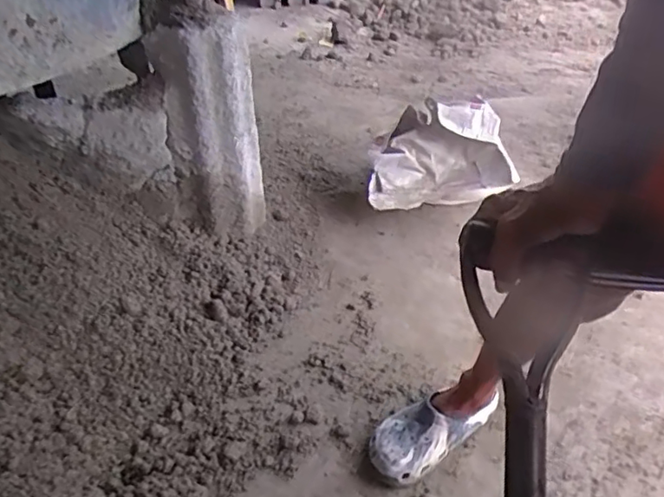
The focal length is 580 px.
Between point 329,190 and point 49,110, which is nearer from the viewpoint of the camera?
point 49,110

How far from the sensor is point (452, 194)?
1594mm

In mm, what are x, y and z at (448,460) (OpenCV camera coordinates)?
(197, 359, 974)

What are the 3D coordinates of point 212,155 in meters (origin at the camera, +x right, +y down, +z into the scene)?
(-0.270, -0.211, 1.307)

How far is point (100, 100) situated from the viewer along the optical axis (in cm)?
122.1

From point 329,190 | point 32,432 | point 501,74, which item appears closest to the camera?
point 32,432

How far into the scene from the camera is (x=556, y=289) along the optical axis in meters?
0.519

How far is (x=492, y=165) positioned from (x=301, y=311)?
0.638 m

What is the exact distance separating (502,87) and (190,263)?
1.652 metres

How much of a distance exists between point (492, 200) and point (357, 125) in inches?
63.10

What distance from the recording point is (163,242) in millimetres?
1280

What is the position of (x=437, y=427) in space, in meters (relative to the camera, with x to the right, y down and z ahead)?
(0.174, 0.296, 0.952)

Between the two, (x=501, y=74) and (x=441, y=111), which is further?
(x=501, y=74)

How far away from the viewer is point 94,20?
111.0 cm

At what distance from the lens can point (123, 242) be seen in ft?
3.951

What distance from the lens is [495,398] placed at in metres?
1.022

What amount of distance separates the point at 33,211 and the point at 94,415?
1.284 ft

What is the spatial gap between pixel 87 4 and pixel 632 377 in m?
1.272

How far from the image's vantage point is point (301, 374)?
3.739ft

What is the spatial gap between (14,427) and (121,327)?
9.82 inches

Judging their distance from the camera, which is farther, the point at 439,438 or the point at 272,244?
the point at 272,244

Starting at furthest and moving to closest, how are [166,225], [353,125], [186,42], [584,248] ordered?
[353,125], [166,225], [186,42], [584,248]

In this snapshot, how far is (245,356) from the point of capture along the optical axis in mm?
1161
